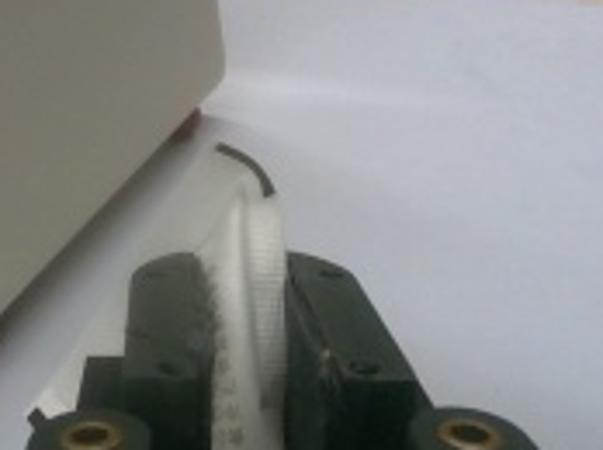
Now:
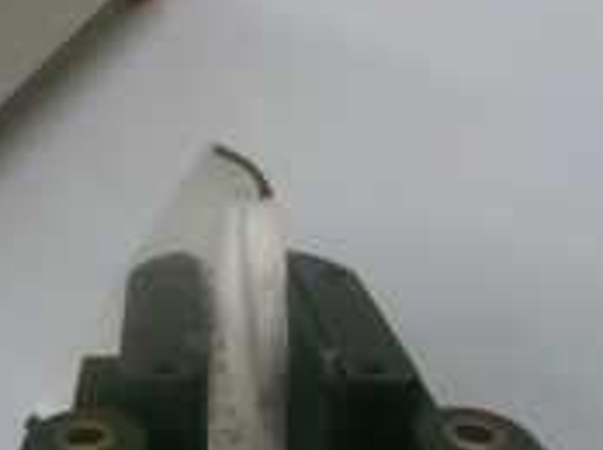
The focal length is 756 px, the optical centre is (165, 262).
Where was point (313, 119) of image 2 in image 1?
[334, 256]
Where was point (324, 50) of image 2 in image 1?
[342, 193]
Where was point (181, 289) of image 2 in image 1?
on the gripper
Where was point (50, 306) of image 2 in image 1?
hidden
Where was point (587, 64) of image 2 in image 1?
[568, 212]
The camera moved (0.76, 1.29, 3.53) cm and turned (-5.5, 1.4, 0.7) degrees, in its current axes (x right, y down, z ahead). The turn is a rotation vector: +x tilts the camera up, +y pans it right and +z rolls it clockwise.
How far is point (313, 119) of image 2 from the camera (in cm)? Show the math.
In image 1: (334, 256)
Lens distortion: small
Corrected for the turn = (334, 256) rotated by (5.5, -1.4, -0.7) degrees = (315, 181)
Disparity in y = 181 − 119 = 62 px
Pixels from centre = 181 − 262 = -81 px
Depth = (focal length × move down − pixels from centre × move ahead) / disparity = (756 × 1.29 − (-81) × 3.53) / 62 = (975.24 − (-285.93)) / 62 = 1261.17 / 62 = 20.3 cm
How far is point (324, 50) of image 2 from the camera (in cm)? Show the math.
In image 1: (342, 193)
Lens distortion: small
Corrected for the turn = (342, 193) rotated by (5.5, -1.4, -0.7) degrees = (324, 117)
Disparity in y = 117 − 50 = 67 px
Pixels from centre = 117 − 262 = -145 px
Depth = (focal length × move down − pixels from centre × move ahead) / disparity = (756 × 1.29 − (-145) × 3.53) / 67 = (975.24 − (-511.85)) / 67 = 1487.09 / 67 = 22.2 cm
